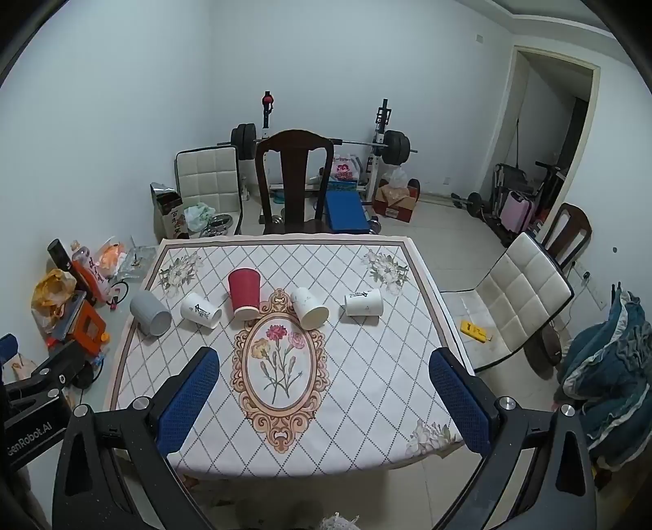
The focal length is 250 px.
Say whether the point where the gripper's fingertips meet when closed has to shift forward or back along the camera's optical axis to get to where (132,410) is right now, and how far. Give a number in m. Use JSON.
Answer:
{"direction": "back", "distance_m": 0.074}

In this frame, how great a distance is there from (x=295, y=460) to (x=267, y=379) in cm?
18.6

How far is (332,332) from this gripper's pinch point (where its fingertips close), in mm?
473

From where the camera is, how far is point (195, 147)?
4.867 ft

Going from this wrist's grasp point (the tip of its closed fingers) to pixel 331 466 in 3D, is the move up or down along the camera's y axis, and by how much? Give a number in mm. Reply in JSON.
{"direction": "down", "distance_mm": 323}

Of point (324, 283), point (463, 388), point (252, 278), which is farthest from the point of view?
point (324, 283)

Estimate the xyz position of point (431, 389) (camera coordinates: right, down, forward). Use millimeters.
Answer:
(245, 259, 496)

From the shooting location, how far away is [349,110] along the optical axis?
1922mm

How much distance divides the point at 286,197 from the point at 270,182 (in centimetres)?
115.2

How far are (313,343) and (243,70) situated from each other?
221.1 centimetres

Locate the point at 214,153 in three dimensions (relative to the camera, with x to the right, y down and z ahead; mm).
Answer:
(-645, -723, 1244)

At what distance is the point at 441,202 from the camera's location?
2741mm

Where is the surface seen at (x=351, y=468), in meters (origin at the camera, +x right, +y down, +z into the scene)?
(0.052, 0.368, 0.375)

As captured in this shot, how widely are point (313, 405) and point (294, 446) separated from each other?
0.097m

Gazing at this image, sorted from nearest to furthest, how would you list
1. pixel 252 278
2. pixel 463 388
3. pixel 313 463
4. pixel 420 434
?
pixel 463 388
pixel 313 463
pixel 420 434
pixel 252 278

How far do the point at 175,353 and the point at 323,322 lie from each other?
1.221 feet

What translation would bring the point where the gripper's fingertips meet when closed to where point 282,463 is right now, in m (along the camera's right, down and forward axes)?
(-0.081, 0.315, 0.242)

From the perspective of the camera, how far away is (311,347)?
559mm

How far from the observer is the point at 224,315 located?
59.6 centimetres

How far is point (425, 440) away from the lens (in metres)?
0.410

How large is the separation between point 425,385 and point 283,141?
1239 mm

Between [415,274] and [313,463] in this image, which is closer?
[313,463]

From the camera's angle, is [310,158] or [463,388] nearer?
[463,388]

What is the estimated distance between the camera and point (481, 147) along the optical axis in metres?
2.249

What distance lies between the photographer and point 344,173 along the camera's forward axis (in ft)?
6.801

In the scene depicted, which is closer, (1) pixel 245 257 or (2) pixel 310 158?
(1) pixel 245 257

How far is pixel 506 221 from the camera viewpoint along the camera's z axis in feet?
7.378
